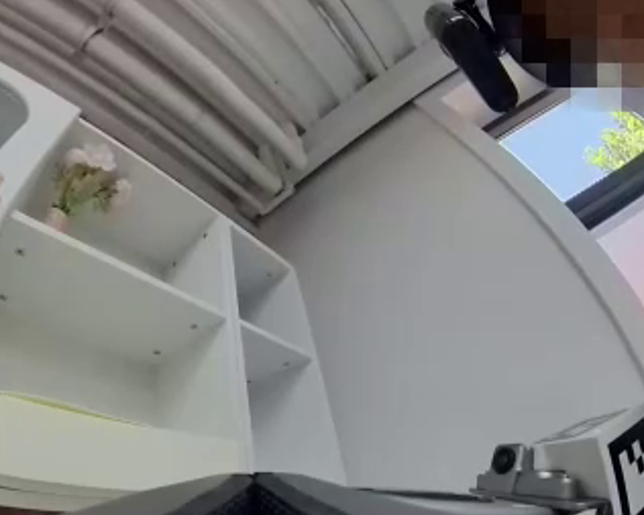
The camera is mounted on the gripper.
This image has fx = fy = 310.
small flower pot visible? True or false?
true
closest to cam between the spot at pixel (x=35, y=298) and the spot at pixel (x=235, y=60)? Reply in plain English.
Comparing the spot at pixel (x=35, y=298) and the spot at pixel (x=235, y=60), the smaller distance from the camera belongs to the spot at pixel (x=35, y=298).
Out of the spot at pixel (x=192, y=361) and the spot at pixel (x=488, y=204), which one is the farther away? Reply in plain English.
Of the spot at pixel (x=192, y=361) and the spot at pixel (x=488, y=204), the more distant from the viewpoint is the spot at pixel (x=488, y=204).
